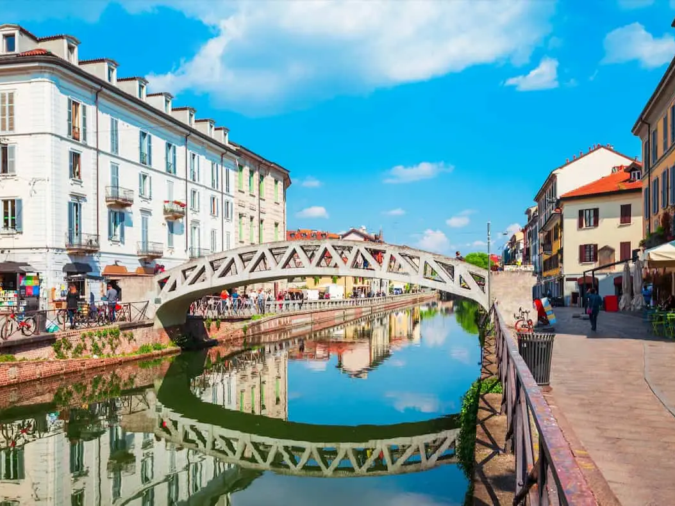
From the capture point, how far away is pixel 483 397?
38.2 ft

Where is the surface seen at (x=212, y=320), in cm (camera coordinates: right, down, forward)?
(-631, 341, 3108)

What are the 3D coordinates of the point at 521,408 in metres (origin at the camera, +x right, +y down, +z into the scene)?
(1.55, 1.32, 5.37)

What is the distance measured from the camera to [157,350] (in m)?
25.1

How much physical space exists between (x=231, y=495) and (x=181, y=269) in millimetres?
15362

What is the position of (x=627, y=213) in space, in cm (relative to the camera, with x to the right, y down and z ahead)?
(1778, -243, 3937)

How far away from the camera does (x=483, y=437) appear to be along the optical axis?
9.25 metres

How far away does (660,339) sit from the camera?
1585 centimetres

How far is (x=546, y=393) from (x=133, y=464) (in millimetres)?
8218

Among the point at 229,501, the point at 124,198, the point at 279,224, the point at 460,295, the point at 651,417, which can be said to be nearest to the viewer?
the point at 651,417

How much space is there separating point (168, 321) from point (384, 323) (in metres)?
24.7

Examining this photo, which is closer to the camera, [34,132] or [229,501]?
[229,501]

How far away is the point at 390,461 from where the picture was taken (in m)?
12.7

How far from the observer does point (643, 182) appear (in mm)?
33354

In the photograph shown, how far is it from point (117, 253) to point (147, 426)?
1756 centimetres

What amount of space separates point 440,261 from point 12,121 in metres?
19.5

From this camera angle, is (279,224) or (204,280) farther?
(279,224)

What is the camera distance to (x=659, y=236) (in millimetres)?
24969

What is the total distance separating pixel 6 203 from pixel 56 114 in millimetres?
4479

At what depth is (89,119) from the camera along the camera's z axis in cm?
2941

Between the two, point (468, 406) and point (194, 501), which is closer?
point (194, 501)

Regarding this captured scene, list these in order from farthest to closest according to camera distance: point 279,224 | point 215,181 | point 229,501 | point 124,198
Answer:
point 279,224, point 215,181, point 124,198, point 229,501

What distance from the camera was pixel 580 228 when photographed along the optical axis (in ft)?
135
